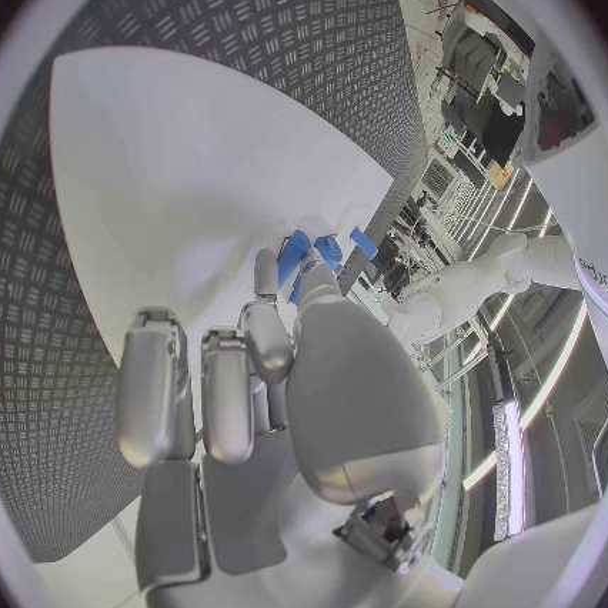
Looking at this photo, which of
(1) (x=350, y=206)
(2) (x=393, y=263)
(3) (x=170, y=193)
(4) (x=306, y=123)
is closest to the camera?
(3) (x=170, y=193)

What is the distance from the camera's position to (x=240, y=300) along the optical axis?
0.502 feet

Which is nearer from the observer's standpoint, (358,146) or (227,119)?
(227,119)

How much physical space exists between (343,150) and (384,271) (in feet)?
6.448

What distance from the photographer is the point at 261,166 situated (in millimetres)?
92

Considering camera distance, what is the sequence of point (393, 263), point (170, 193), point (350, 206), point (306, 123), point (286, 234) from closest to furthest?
point (170, 193) < point (306, 123) < point (286, 234) < point (350, 206) < point (393, 263)

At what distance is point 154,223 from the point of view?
63 mm

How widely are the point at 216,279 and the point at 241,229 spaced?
0.101 ft

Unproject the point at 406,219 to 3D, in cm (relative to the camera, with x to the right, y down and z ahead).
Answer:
(43.7, -29.5, 73.4)

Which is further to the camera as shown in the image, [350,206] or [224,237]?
[350,206]

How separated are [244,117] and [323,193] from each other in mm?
97

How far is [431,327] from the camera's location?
346 mm

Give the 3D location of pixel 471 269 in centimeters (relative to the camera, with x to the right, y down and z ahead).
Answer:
(38.1, -6.8, 33.9)

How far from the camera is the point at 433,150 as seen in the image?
1846 millimetres

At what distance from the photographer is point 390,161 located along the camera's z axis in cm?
23.6

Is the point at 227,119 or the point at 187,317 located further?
the point at 187,317

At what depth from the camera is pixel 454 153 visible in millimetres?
2236

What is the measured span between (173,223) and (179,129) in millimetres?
33

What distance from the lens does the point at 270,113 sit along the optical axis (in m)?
0.075

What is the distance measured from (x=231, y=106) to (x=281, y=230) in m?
0.085

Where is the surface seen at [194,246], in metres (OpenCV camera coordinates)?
(-0.056, -0.024, 0.088)

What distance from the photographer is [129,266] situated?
2.45 inches

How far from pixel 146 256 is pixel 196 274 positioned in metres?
0.034
